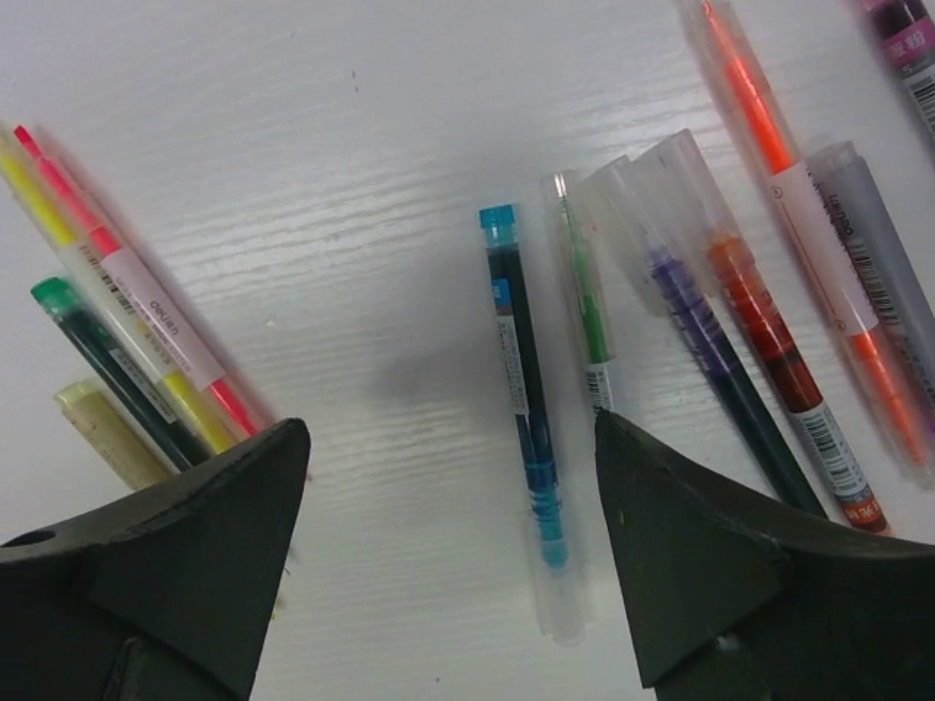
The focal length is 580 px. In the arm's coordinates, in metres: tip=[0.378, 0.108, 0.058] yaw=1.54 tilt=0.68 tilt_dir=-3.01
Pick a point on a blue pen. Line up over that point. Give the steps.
Blue pen: pixel (526, 424)
Spot straight below the gripper: (464, 400)
Offset right in the picture ≈ 0.019 m
Offset up in the picture ≈ -0.004 m
Picture right, in the arm's axes = (cos(yaw), sin(yaw)) = (cos(1.54), sin(1.54)) = (0.031, 1.000)
Picture up, in the arm's axes = (-sin(yaw), cos(yaw)) = (-1.000, 0.031)
Move = offset right · picture right + offset up · picture up = 0.019 · (0.031, 1.000) + (-0.004) · (-1.000, 0.031) = (0.005, 0.019) m
Goal = tip + move = (0.378, 0.108) + (0.005, 0.019) = (0.383, 0.127) m
Distance to move = √(0.005² + 0.019²) = 0.01965 m
Lined up before moving (within 0.02 m)? 0.01965 < 0.02, so yes
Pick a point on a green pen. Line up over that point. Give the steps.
Green pen: pixel (588, 313)
Spot straight below the gripper: (464, 400)
Offset right in the picture ≈ 0.036 m
Offset up in the picture ≈ 0.027 m
Picture right, in the arm's axes = (cos(yaw), sin(yaw)) = (cos(1.54), sin(1.54)) = (0.031, 1.000)
Picture up, in the arm's axes = (-sin(yaw), cos(yaw)) = (-1.000, 0.031)
Move = offset right · picture right + offset up · picture up = 0.036 · (0.031, 1.000) + 0.027 · (-1.000, 0.031) = (-0.026, 0.037) m
Goal = tip + move = (0.378, 0.108) + (-0.026, 0.037) = (0.352, 0.145) m
Distance to move = √((-0.026)² + 0.037²) = 0.045 m
Lined up before moving (within 0.02 m)? 0.045 ≥ 0.02, so no
